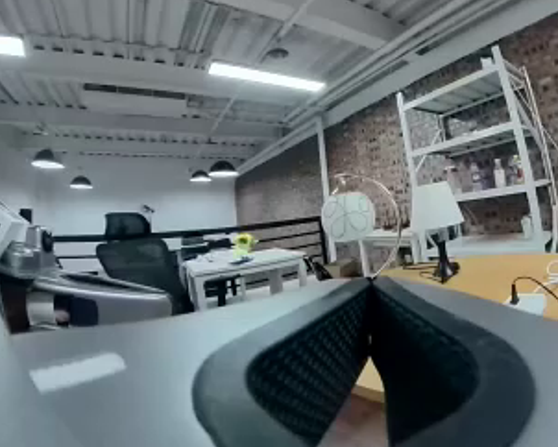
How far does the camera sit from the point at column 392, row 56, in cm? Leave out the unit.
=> 208.9
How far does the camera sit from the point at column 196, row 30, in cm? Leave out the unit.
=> 227.5
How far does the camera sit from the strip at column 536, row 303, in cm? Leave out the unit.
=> 43.5
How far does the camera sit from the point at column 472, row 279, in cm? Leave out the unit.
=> 77.9
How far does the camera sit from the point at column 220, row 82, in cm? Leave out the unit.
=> 306.8
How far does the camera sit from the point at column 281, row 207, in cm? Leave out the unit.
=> 529.0
